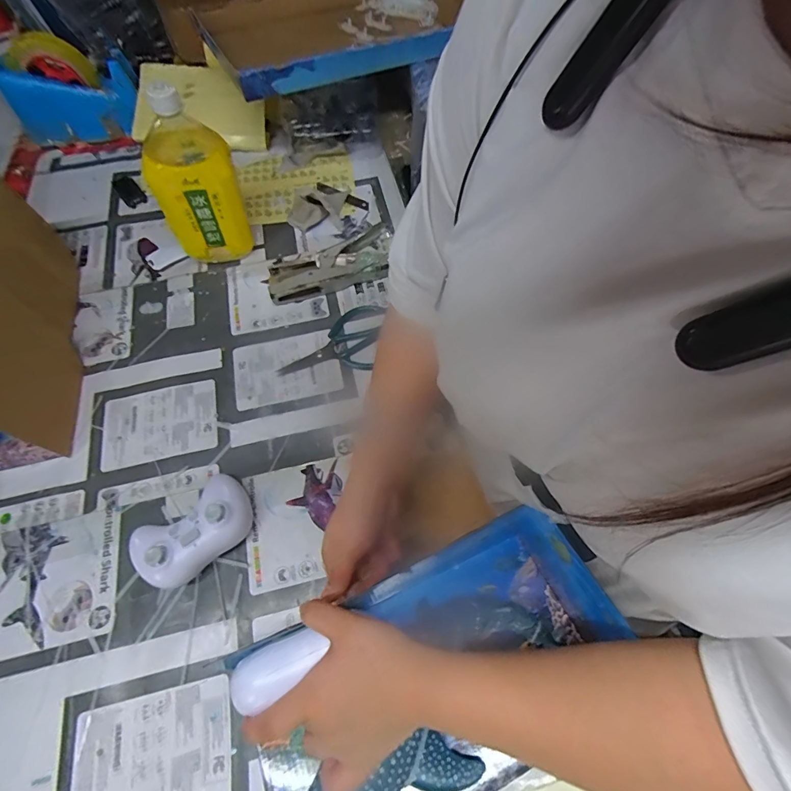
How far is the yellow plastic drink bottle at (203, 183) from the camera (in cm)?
48.8
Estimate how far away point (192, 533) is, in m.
0.36
